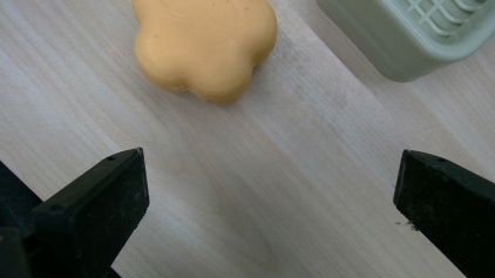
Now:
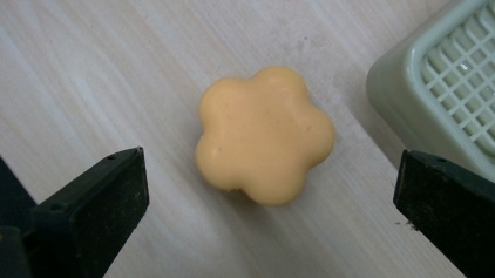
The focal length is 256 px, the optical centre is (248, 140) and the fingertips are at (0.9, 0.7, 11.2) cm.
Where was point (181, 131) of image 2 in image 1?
[125, 47]
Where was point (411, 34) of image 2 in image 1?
out of view
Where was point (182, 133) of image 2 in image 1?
[126, 48]
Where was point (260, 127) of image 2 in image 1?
[196, 10]
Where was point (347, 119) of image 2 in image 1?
[297, 23]
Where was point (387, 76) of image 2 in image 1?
out of view
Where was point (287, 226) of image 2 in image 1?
[240, 130]
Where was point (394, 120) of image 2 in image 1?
[342, 17]
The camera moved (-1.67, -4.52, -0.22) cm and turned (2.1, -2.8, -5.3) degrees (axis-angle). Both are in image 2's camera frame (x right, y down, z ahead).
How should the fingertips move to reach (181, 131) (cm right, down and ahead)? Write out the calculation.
In image 1: (125, 47)
Lens distortion: small
With the camera's turn undone = (125, 47) rotated by (-2.1, 2.8, 5.3) degrees = (150, 49)
Shift in y = 49 - 131 = -82 px
Pixels from centre = 49 - 140 = -91 px
Depth = (focal length * move down - pixels from centre * move ahead) / shift = (256 * (-4.52) - (-91) * (-0.22)) / (-82) = (-1157.12 - 20.02) / (-82) = -1177.14 / (-82) = 14.4 cm
Right of the camera = (x - centre x) * depth / focal length = (181 - 248) * 14.4 / 256 = -3.8 cm
Down from the camera = (y - centre y) * depth / focal length = (131 - 140) * 14.4 / 256 = -0.5 cm
Offset = (right, down, depth) - fingertips = (-3.8, -0.5, 14.4) - (0.9, 0.7, 11.2) = (-4.7, -1.2, 3.2) cm
Between the fingers? no
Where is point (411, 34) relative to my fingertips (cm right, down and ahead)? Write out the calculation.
In image 1: out of view, so can't triangulate
Depth by eye ~ 13.8 cm
Right of the camera = (x - centre x) * depth / focal length = (411 - 248) * 13.8 / 256 = 8.8 cm
Down from the camera = (y - centre y) * depth / focal length = (34 - 140) * 13.8 / 256 = -5.7 cm
Offset = (right, down, depth) - fingertips = (8.8, -5.7, 13.8) - (0.9, 0.7, 11.2) = (7.9, -6.4, 2.6) cm
Between the fingers? no
